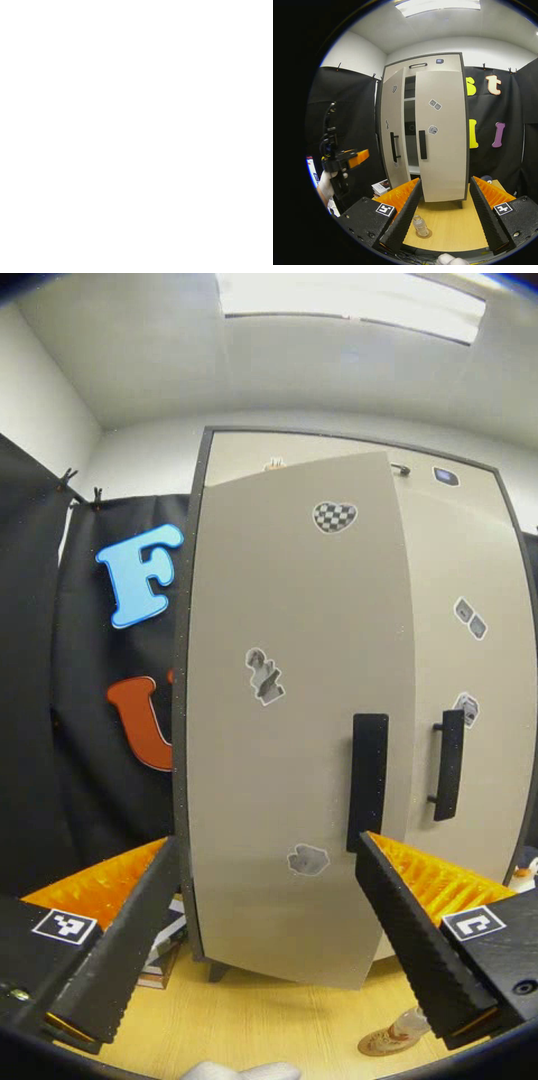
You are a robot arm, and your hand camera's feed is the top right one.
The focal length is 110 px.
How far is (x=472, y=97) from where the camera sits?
860 millimetres

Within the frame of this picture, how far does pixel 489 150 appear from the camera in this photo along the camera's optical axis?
0.859 m

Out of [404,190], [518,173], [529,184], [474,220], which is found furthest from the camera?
[518,173]

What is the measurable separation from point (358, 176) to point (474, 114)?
1325 mm

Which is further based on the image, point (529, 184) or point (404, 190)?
point (529, 184)

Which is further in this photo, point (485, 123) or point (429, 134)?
point (485, 123)

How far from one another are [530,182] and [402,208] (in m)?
1.429

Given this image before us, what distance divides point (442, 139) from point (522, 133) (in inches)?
41.41

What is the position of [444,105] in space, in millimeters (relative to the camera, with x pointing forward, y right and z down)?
(479, 171, -146)

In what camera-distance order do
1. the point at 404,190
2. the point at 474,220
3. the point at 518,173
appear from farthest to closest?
the point at 518,173
the point at 474,220
the point at 404,190

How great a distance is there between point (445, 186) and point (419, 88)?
23.40 inches

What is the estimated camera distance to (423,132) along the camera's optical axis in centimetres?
50.9

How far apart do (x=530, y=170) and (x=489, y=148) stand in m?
0.636

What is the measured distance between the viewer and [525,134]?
0.651m

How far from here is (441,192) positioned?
0.522m

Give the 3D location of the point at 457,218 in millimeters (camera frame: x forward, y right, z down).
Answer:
(399, 242, 578)

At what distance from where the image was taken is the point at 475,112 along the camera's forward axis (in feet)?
2.841

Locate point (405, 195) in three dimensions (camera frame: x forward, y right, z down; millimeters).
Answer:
(105, -6, 76)

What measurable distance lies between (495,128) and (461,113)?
0.694 metres

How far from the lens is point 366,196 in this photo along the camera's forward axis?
879mm

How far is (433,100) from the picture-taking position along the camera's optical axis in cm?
49.3

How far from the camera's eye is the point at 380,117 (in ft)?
2.132

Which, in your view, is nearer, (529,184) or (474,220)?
(474,220)
